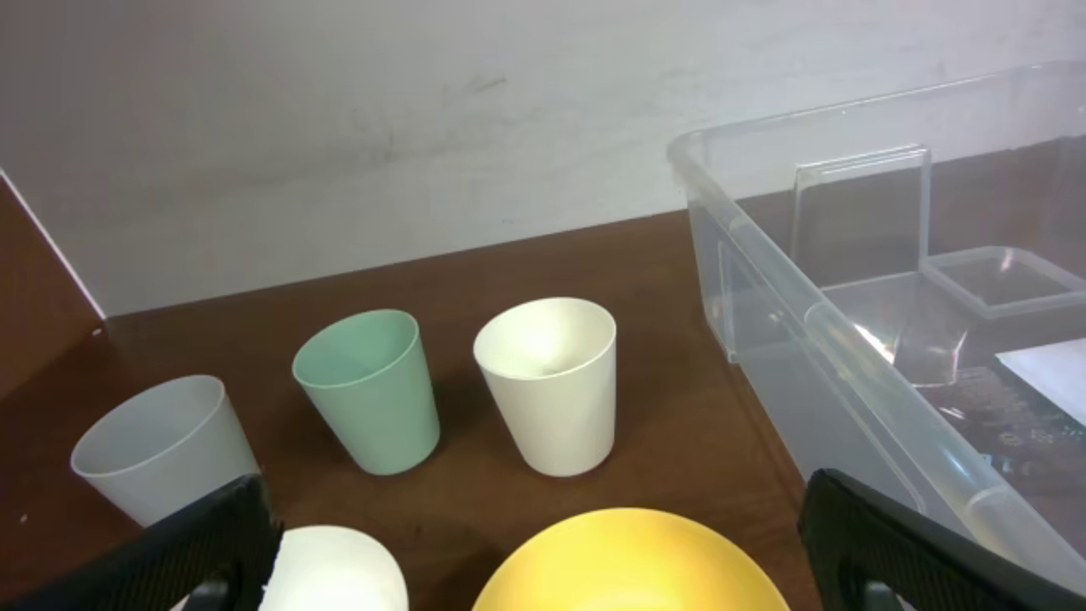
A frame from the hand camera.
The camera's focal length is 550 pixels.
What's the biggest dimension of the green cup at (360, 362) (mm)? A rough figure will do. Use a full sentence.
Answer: The true length of the green cup at (360, 362), not its pixel size, is 101 millimeters.
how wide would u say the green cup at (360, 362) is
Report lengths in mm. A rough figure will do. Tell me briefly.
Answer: In reality, the green cup at (360, 362) is 63 millimeters wide.
